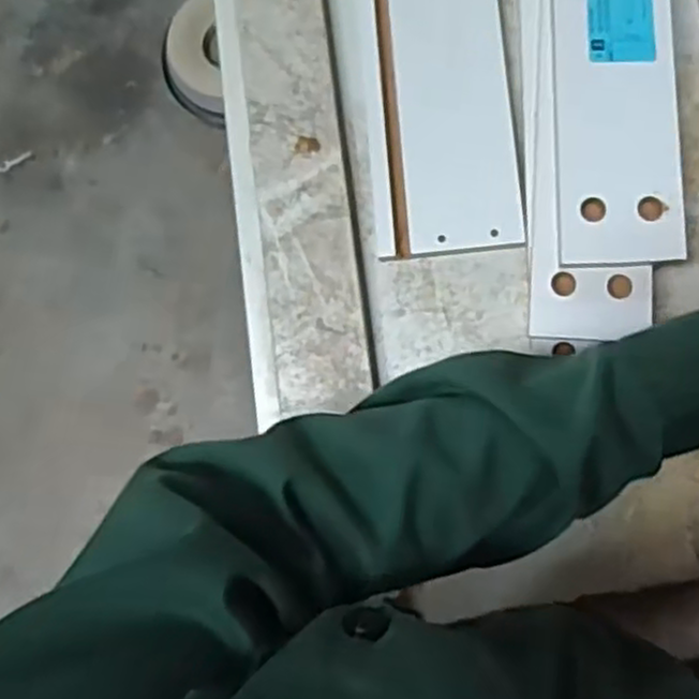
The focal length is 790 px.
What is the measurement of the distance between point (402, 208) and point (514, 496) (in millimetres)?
220

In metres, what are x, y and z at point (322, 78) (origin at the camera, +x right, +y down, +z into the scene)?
(-0.017, -0.178, 0.501)

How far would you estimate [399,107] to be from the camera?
492 mm

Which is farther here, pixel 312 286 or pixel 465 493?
pixel 312 286

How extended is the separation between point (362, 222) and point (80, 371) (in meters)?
1.15

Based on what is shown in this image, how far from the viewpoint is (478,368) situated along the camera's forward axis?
1.175 ft

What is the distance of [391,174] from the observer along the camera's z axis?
1.615ft

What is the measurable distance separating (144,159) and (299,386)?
3.808ft

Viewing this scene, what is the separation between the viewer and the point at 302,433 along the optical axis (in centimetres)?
33.9

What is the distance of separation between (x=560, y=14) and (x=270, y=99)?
0.19 m

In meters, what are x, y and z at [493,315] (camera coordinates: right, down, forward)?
(0.093, -0.023, 0.493)

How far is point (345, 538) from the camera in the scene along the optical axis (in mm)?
316

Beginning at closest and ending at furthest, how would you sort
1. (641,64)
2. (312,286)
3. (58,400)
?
(641,64) < (312,286) < (58,400)

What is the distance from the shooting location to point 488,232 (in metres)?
0.48

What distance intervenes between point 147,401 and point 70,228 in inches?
14.61

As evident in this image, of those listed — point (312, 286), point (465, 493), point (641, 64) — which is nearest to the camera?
point (465, 493)

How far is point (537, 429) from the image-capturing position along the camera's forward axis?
0.32 metres

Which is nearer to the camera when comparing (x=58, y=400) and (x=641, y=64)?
(x=641, y=64)

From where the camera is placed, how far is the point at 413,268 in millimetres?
504

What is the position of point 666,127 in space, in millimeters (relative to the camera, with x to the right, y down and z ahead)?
(185, -130, 425)

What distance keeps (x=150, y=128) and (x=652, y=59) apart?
1259 mm

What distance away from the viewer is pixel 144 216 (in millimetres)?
1532
